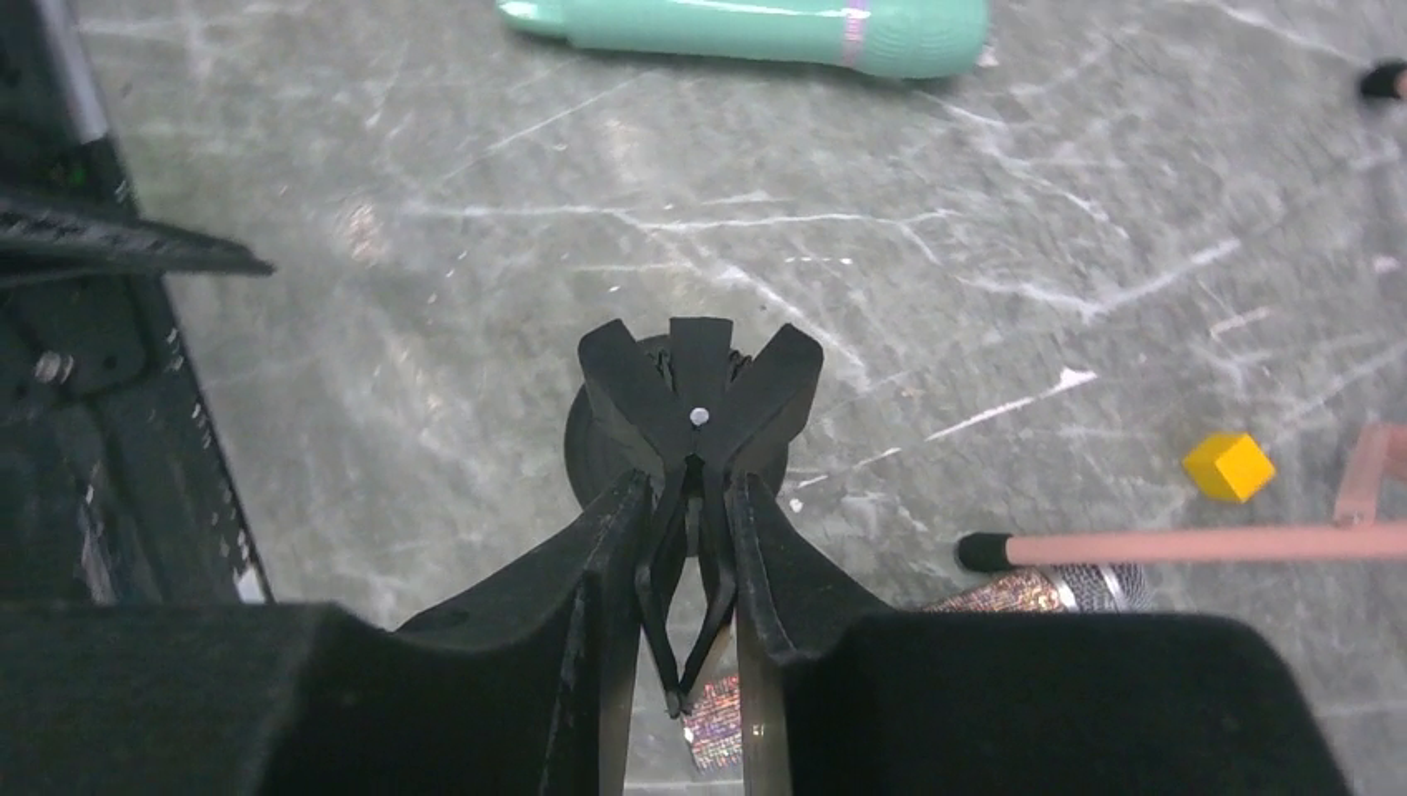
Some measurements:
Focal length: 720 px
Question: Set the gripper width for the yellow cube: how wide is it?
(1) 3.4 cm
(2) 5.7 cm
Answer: 1

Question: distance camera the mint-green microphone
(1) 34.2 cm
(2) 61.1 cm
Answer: 1

